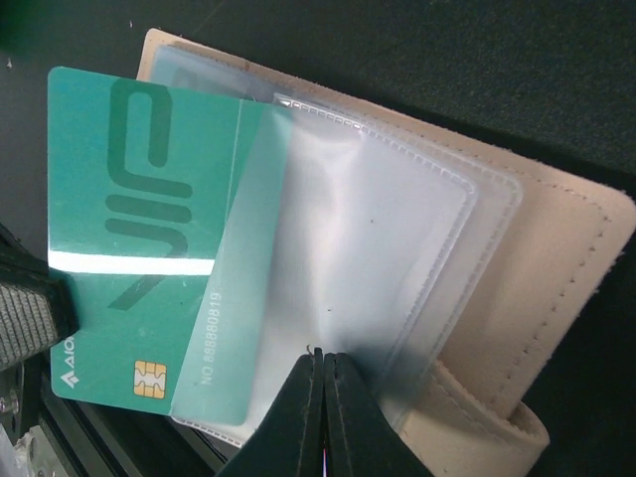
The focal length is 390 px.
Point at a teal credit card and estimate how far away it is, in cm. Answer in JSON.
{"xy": [166, 176], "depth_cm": 8.8}
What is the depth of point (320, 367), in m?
0.08
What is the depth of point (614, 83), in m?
0.06
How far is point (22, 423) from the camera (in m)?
0.24
